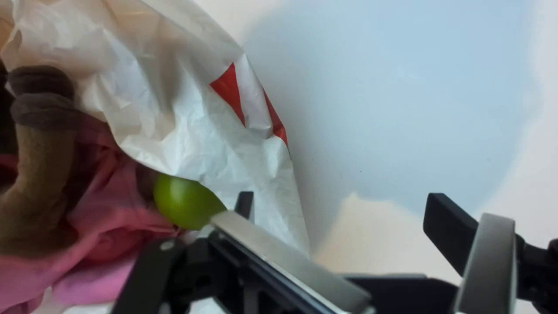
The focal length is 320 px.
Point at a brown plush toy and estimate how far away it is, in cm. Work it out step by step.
Location: (37, 233)
Endpoints: (37, 257), (41, 65)
Apparent span = √((41 - 37)² + (257 - 65)²) = 192 px
Actual span ≈ 11.6 cm
Depth = focal length · actual span / apparent span = 320 · 11.6 / 192 = 19.3 cm
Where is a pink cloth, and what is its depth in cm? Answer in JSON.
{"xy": [117, 223], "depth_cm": 22.3}
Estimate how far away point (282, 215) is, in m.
0.190
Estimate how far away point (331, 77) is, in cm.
24.1
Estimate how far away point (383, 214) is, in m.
0.252
